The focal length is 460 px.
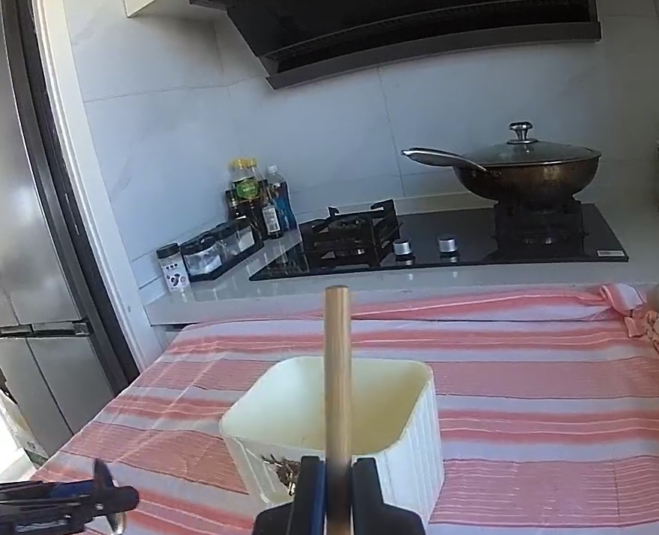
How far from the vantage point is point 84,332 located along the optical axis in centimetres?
106.1

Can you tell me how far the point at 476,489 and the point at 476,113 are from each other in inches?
39.91

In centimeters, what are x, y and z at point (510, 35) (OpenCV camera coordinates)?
(42.5, -58.1, 95.4)

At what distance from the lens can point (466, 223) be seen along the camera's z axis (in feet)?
3.424

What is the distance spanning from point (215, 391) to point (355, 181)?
840 millimetres

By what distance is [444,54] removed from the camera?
1111 mm

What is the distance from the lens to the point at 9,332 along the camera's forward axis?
1.304 meters

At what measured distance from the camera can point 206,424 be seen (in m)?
0.577

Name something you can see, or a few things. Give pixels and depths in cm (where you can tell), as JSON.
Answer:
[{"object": "cream utensil box", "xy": [388, 421], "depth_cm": 39.9}, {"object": "lidded wok", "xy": [530, 171], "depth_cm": 76.8}, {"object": "gas hob", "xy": [440, 249], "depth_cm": 85.3}, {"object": "large spoon", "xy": [117, 530]}]

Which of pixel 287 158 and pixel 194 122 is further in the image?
pixel 287 158

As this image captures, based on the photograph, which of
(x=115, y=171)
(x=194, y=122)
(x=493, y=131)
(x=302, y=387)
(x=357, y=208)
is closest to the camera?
(x=302, y=387)

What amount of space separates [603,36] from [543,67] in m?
0.194

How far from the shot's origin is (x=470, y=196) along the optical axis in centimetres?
120.4

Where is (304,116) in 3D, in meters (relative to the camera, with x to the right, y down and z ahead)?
(-0.073, -0.452, 1.320)

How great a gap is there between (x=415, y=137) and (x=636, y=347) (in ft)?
2.843

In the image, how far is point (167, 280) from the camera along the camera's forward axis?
1.036 m

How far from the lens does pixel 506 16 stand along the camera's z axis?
92.9 cm

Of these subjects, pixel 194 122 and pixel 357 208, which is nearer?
pixel 194 122
